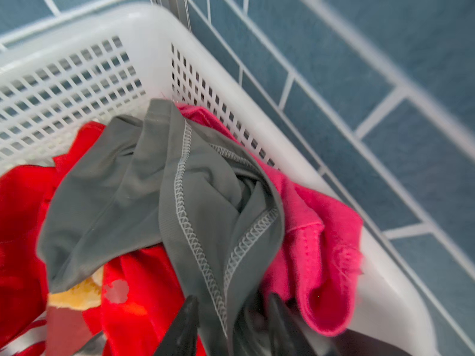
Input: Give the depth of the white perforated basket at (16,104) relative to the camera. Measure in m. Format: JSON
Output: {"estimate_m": 0.188}
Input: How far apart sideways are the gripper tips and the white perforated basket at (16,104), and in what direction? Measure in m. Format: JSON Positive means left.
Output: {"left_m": 0.195}
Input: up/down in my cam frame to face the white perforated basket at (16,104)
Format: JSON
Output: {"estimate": "up"}
